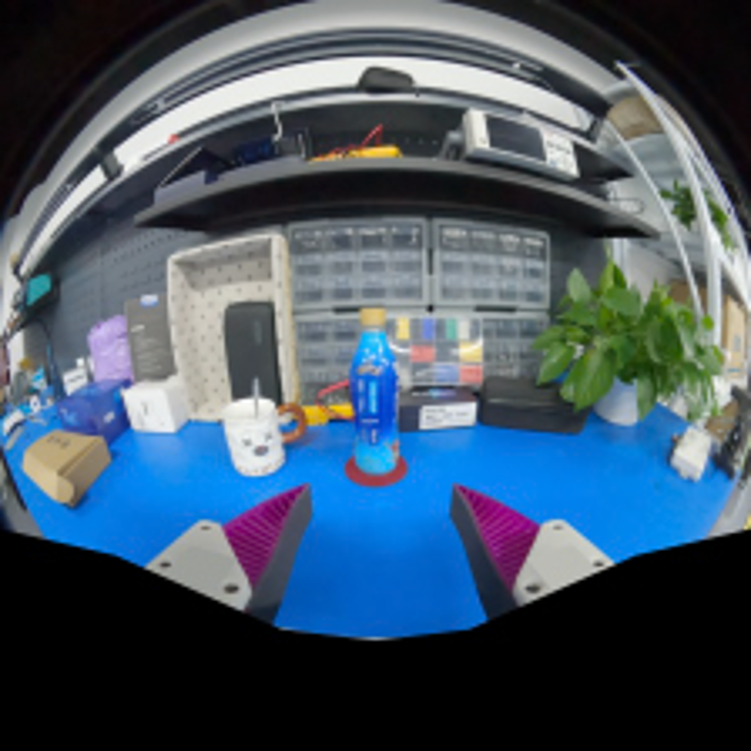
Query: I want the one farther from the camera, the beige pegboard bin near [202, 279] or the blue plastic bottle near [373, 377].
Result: beige pegboard bin
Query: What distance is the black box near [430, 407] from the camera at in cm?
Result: 49.2
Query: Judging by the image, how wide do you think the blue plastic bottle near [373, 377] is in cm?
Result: 5.8
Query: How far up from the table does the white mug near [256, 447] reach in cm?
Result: 9.5
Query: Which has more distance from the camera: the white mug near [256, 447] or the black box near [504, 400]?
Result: black box
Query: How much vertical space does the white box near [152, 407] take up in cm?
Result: 8.9
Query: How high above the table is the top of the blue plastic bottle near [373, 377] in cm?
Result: 21.1
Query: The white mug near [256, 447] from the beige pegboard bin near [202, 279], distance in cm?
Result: 40.5
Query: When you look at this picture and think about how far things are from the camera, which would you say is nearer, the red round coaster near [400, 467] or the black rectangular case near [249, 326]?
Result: red round coaster
